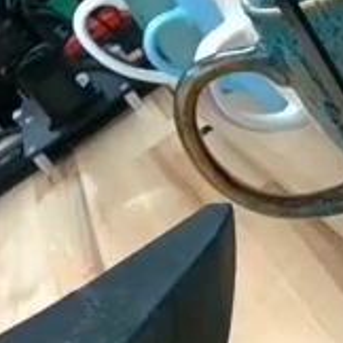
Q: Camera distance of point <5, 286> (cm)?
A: 56 centimeters.
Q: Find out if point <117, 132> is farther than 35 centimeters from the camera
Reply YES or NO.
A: YES.
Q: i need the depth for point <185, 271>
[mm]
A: 84 millimeters.
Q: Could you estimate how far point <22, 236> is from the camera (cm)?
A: 62 centimeters.
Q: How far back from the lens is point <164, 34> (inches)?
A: 16 inches.
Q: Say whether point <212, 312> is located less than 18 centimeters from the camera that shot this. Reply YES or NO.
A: YES.
